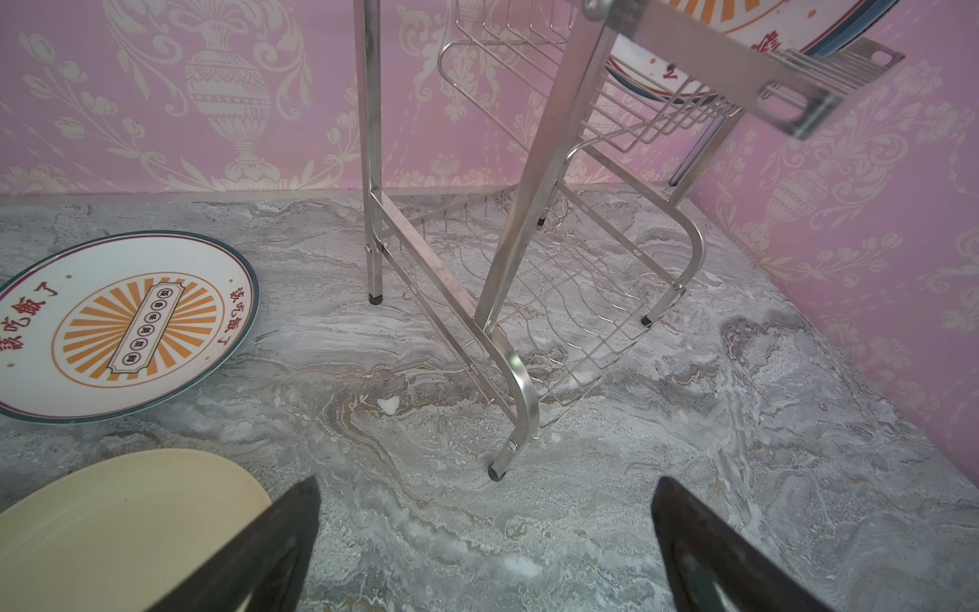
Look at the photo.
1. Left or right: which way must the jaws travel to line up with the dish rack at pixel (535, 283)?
right
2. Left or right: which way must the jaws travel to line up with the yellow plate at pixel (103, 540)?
left
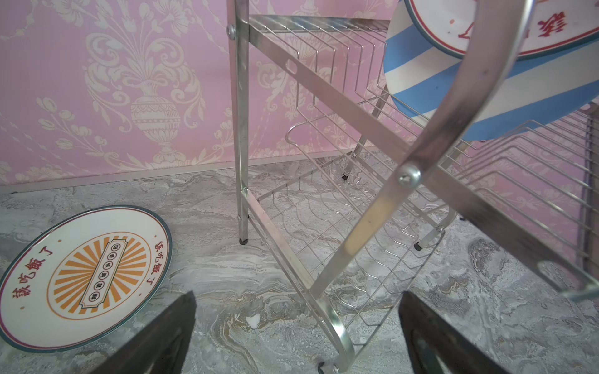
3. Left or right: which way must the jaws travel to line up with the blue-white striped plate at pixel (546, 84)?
right
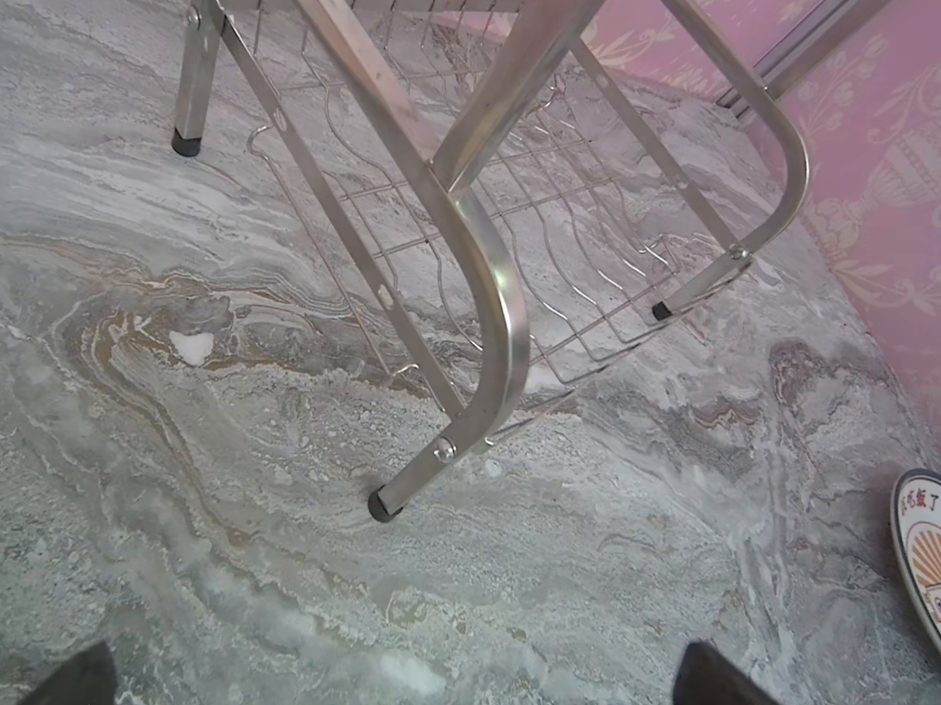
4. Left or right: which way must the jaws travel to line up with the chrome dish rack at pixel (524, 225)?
right
